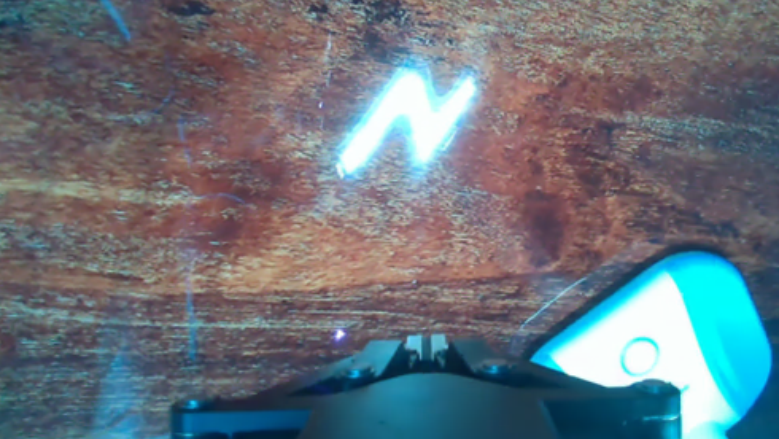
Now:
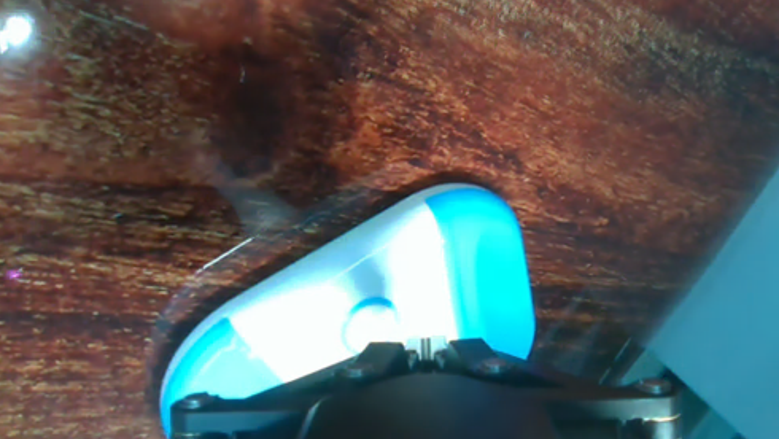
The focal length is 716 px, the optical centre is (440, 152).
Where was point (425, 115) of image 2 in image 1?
[655, 209]
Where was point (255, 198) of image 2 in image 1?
[553, 277]
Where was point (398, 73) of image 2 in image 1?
[632, 187]
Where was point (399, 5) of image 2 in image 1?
[626, 146]
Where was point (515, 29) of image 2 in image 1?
[711, 141]
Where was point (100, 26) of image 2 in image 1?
[466, 197]
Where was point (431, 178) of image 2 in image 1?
[667, 250]
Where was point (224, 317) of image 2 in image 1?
[546, 354]
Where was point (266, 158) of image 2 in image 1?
[556, 252]
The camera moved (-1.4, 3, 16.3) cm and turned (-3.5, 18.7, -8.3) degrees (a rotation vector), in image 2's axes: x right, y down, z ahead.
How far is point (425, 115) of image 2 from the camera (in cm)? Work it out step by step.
Match in image 1: (655, 209)
Lens distortion: small
Without the rotation = (655, 209) rotated by (3.5, -18.7, 8.3) degrees = (409, 176)
Parallax in y = 176 - 115 = 61 px
Pixels from centre = 176 - 152 = 24 px
Depth = (focal length × move down - pixels from centre × move ahead) / parallax = (716 × 3 - 24 × 16.3) / 61 = (2148 - 391.2) / 61 = 1756.8 / 61 = 28.8 cm
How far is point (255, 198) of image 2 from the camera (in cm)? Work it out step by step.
Match in image 1: (553, 277)
Lens distortion: small
Without the rotation = (553, 277) rotated by (3.5, -18.7, 8.3) degrees = (302, 231)
Parallax in x = 302 - 255 = 47 px
Pixels from centre = 302 - 440 = -138 px
Depth = (focal length × move right - pixels from centre × move ahead) / parallax = (716 × (-1.4) - (-138) × 16.3) / 47 = (-1002.4 - (-2249.4)) / 47 = 1247 / 47 = 26.5 cm
